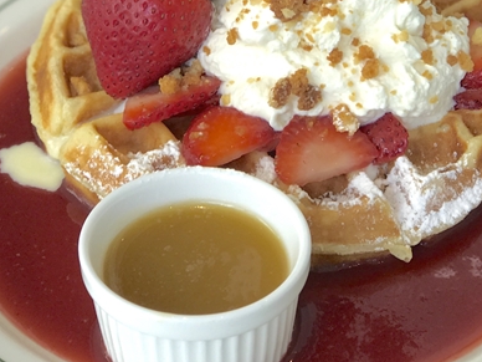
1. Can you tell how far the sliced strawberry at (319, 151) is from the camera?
0.607 meters.
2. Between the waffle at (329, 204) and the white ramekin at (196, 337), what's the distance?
It's about 0.081 meters.
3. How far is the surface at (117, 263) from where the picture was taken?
Roughly 0.575 meters.
